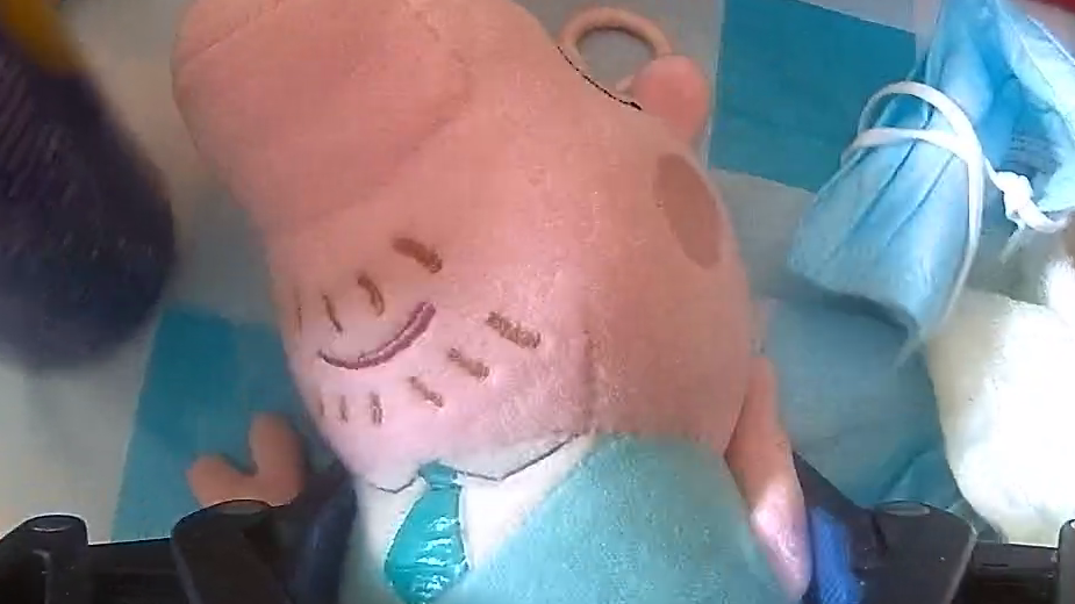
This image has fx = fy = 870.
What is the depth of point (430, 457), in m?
0.101
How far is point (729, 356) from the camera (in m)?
0.112
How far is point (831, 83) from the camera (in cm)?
20.4
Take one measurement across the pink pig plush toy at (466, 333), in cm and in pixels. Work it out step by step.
True span ≈ 6.1 cm
Edge pixels: (292, 374), (742, 270)
Span in the image = √((742 - 292)² + (374 - 270)²) = 462 px
